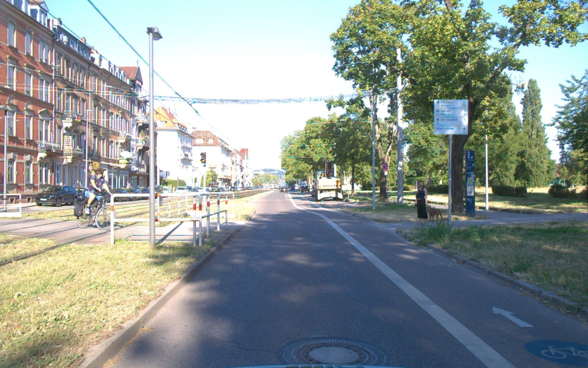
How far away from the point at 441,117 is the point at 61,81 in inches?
1850

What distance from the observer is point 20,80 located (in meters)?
43.3

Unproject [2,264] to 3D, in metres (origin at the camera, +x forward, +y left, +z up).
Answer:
(8.84, 5.29, -1.43)

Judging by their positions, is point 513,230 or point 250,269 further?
point 513,230

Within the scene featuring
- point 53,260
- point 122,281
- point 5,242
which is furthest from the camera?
point 5,242

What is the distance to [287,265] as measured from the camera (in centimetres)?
951

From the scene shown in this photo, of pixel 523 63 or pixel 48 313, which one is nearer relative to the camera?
pixel 48 313

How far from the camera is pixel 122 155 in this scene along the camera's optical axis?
226 ft

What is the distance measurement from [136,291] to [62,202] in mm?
39646

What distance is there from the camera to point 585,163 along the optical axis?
2566cm

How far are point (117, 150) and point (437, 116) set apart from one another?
6131 centimetres

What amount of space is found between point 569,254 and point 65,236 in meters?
12.4

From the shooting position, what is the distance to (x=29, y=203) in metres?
44.8

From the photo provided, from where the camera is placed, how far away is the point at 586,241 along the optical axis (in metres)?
11.5

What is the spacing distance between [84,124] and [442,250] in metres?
54.0

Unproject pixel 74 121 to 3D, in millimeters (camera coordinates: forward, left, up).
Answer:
(54312, 24598, 6213)

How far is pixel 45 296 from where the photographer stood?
5.82 m

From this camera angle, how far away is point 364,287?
759 centimetres

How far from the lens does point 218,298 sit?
22.3ft

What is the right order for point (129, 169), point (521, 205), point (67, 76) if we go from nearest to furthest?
point (521, 205) → point (67, 76) → point (129, 169)

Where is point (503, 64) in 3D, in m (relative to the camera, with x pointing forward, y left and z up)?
(19.64, -8.15, 4.40)

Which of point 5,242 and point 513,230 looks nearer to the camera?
point 5,242

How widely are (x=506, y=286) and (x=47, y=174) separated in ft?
162
